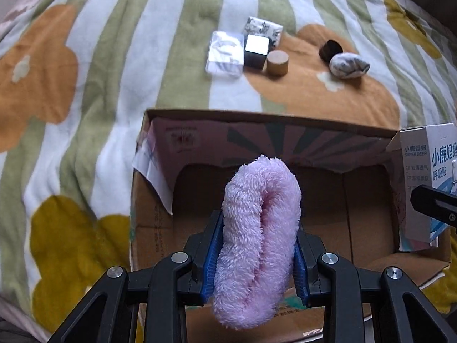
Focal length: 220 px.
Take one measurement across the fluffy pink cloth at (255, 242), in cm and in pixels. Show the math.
Physical size ≈ 3.1 cm
Edge pixels: (223, 239), (294, 247)
Size in pixels = √((294 − 223)² + (247 − 239)²) = 71 px
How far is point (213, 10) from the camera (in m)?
0.315
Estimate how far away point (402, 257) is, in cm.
22.5
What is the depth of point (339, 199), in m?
0.260
